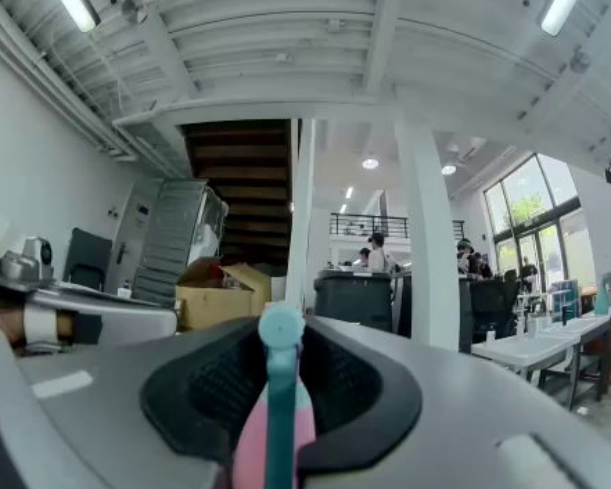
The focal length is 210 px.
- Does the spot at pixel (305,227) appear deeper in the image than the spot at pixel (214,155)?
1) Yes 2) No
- 2)
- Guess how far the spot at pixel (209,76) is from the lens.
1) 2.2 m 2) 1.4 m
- 2)
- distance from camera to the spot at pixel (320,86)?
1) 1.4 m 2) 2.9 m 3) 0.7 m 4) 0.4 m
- 1)
